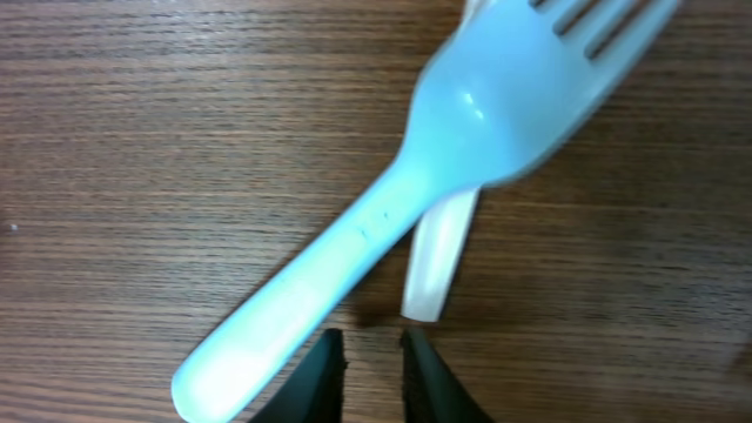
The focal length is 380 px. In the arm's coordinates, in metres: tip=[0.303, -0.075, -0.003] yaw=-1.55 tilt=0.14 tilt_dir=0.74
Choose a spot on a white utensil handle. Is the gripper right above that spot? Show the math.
White utensil handle: pixel (228, 369)
Spot straight below the gripper: (376, 324)
Error right in the picture ~ -0.038 m
Error up in the picture ~ -0.010 m
Picture right, in the arm's axes = (cos(yaw), sin(yaw)) = (cos(-1.55), sin(-1.55)) = (0.021, -1.000)
Picture up, in the arm's axes = (-sin(yaw), cos(yaw)) = (1.000, 0.021)
Move = error right * picture right + error up * picture up = -0.038 * (0.021, -1.000) + (-0.010) * (1.000, 0.021) = (-0.011, 0.038) m
New position = tip + move = (0.303, -0.075) + (-0.011, 0.038) = (0.292, -0.037) m
Length of the move = sqrt((-0.011)**2 + 0.038**2) = 0.040 m
Lined up (within 0.02 m)? 0.040 >= 0.02, so no
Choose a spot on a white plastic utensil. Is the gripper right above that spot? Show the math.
White plastic utensil: pixel (512, 86)
Spot straight below the gripper: (376, 324)
Error right in the picture ~ 0.026 m
Error up in the picture ~ 0.062 m
Picture right, in the arm's axes = (cos(yaw), sin(yaw)) = (cos(-1.55), sin(-1.55)) = (0.021, -1.000)
Picture up, in the arm's axes = (-sin(yaw), cos(yaw)) = (1.000, 0.021)
Move = error right * picture right + error up * picture up = 0.026 * (0.021, -1.000) + 0.062 * (1.000, 0.021) = (0.063, -0.025) m
New position = tip + move = (0.303, -0.075) + (0.063, -0.025) = (0.366, -0.100) m
Length of the move = sqrt(0.063**2 + (-0.025)**2) = 0.068 m
Lined up (within 0.02 m)? 0.068 >= 0.02, so no
